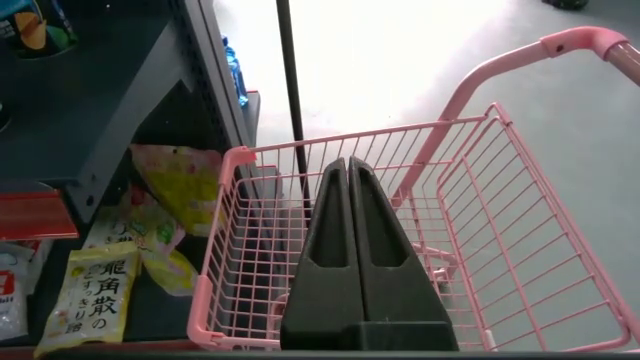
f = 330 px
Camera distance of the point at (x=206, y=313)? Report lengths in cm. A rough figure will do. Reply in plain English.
In camera coordinates, the point at (x=206, y=313) has a depth of 38 cm.
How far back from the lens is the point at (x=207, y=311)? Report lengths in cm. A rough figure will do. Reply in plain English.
From the lens, the point at (x=207, y=311) is about 39 cm away.
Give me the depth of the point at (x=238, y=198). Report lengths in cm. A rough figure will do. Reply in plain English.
The estimated depth of the point at (x=238, y=198) from the camera is 62 cm.
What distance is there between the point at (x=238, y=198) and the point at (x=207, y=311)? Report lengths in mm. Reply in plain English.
The segment joining the point at (x=238, y=198) and the point at (x=207, y=311) has a length of 265 mm.
